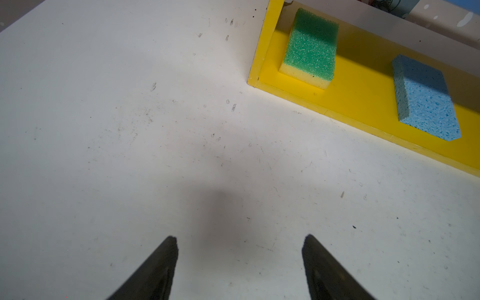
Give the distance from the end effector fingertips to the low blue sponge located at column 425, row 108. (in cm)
30.3 centimetres
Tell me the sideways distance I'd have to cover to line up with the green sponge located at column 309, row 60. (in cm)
9.0 centimetres to the right
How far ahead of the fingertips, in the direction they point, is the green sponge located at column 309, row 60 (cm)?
17.8 centimetres
